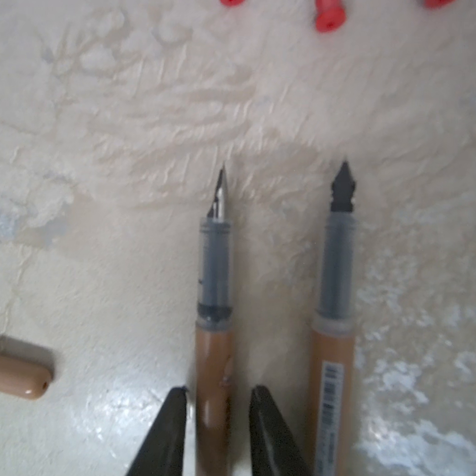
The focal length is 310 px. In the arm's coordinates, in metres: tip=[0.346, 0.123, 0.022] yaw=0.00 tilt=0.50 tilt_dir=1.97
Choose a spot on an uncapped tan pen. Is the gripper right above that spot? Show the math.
Uncapped tan pen: pixel (214, 366)
Going straight down, the gripper lands at: (215, 410)
Error right in the image ≈ 0.001 m
Error up in the image ≈ 0.014 m
Image right, in the arm's axes = (cos(yaw), sin(yaw)) = (cos(0.00), sin(0.00)) = (1.000, 0.000)
Image up, in the arm's axes = (-sin(yaw), cos(yaw)) = (0.000, 1.000)
Move = error right * image right + error up * image up = 0.001 * (1.000, 0.000) + 0.014 * (0.000, 1.000) = (0.001, 0.014) m
New position = tip + move = (0.346, 0.123) + (0.001, 0.014) = (0.347, 0.137) m
Distance to move = sqrt(0.001^2 + 0.014^2) = 0.014 m
Lined up (within 0.02 m)? 0.014 < 0.02, so yes
